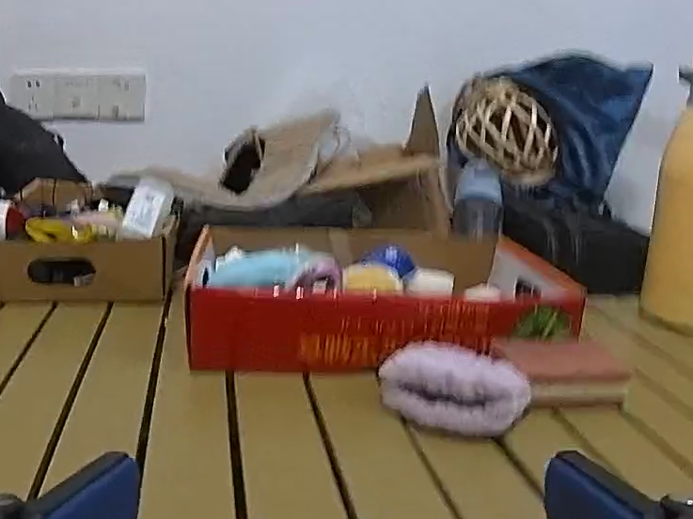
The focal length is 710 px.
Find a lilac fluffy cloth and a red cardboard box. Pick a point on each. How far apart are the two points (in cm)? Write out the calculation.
Lilac fluffy cloth: at (457, 387), depth: about 47.5 cm
Red cardboard box: at (349, 324), depth: about 55.0 cm
Gap in the image plane: about 8.4 cm
Depth gap = 55.0 - 47.5 = 7.5 cm
Straight-line distance = sqrt(gap in the image plane^2 + depth gap^2) = sqrt(8.4^2 + 7.5^2) = 11.3 cm
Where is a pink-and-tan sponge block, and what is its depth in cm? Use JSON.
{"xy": [574, 371], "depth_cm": 51.5}
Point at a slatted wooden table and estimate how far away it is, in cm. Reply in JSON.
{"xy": [48, 395], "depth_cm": 48.6}
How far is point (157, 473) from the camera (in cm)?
40.1
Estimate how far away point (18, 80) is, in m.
1.175
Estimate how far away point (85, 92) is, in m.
1.207
